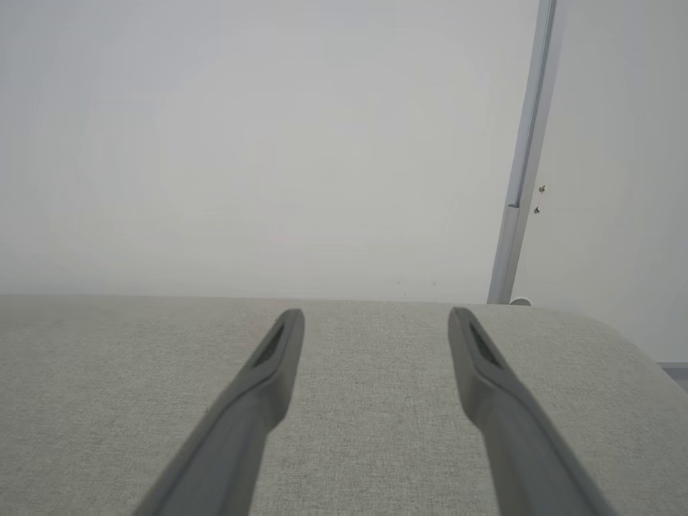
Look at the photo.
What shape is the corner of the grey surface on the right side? The corner of the grey surface on the right is rounded.
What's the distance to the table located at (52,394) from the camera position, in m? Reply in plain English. Close to 0.317 meters.
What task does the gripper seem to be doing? no clear task; the gripper is open and empty
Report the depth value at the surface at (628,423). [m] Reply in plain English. About 0.281 meters from the camera.
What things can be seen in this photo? gripper fingers, grey surface, pale wall, metal post
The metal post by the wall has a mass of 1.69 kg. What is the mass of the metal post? 1.69 kg
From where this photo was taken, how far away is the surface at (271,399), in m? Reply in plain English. 0.088 meters, roughly.
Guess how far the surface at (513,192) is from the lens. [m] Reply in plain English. Close to 0.583 meters.
